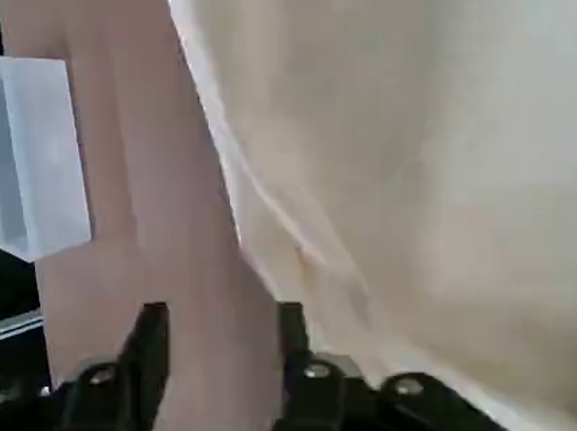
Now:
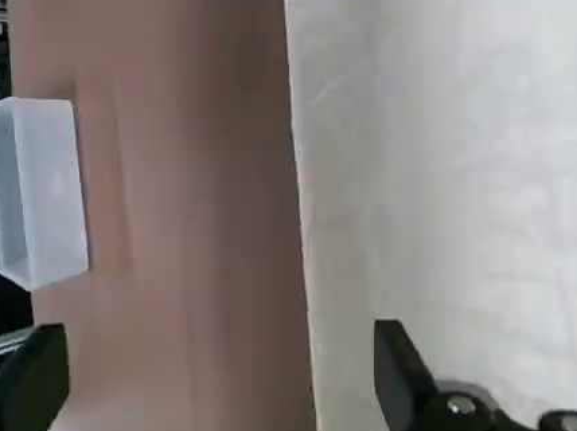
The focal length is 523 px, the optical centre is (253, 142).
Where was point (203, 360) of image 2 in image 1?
[217, 326]
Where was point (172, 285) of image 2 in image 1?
[181, 247]
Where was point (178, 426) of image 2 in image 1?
[193, 398]
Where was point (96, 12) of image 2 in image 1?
out of view
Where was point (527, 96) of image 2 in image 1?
out of view
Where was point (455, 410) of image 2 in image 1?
on the gripper
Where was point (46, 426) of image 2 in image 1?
on the gripper
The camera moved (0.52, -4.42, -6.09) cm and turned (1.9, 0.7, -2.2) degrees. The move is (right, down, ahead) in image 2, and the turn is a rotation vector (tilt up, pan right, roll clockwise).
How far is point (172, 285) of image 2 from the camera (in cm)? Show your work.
Same point in image 1: (181, 247)
Lens distortion: small
Without the rotation = (181, 247) rotated by (-1.9, -0.7, 2.2) degrees = (170, 262)
Shift in y = 262 − 285 = -23 px
Pixels from centre = 262 − 142 = 120 px
Depth = (focal length × move down − pixels from centre × move ahead) ÷ shift = (523 × (-4.42) − 120 × (-6.09)) ÷ (-23) = (-2311.66 − (-730.8)) ÷ (-23) = -1580.86 ÷ (-23) = 68.7 cm
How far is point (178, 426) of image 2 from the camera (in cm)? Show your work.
Same point in image 1: (193, 398)
Lens distortion: small
Without the rotation = (193, 398) rotated by (-1.9, -0.7, 2.2) degrees = (175, 418)
Shift in y = 418 − 426 = -8 px, too small to triangulate
Depth by eye ≈ 69.7 cm
